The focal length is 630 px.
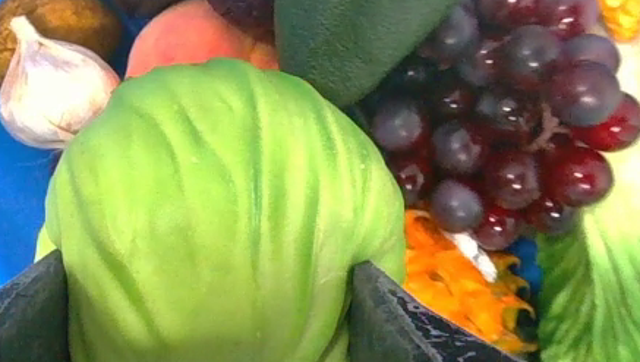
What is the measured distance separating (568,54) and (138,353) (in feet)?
0.534

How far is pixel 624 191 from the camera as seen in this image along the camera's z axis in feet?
0.769

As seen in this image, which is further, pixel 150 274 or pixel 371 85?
pixel 371 85

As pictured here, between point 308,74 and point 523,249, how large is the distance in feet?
0.442

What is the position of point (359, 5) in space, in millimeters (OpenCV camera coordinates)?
(11, -50, 184)

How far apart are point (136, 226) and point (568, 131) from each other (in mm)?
164

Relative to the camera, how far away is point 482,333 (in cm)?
23.5

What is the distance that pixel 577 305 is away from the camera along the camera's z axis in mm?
245

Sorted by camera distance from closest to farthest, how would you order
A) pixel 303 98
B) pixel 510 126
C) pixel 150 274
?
pixel 150 274
pixel 303 98
pixel 510 126

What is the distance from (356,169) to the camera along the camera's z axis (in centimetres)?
13.7

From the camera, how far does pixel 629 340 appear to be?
0.739 feet

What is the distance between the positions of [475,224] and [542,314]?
5.8cm

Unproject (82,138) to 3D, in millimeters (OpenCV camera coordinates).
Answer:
(-50, -9, 128)

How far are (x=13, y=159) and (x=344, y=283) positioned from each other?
6.95 inches

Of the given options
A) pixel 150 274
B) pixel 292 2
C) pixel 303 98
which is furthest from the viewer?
pixel 292 2

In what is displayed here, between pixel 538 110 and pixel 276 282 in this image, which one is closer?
pixel 276 282

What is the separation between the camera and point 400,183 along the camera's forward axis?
23.6cm

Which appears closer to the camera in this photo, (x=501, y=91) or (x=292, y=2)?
(x=292, y=2)

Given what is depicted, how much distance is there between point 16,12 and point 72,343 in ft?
0.614

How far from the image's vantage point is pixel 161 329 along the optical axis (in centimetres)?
11.6

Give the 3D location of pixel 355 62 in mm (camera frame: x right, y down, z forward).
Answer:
(10, -35, 191)

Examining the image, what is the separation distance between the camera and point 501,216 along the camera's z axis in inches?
9.39

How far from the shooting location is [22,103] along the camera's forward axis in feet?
0.763
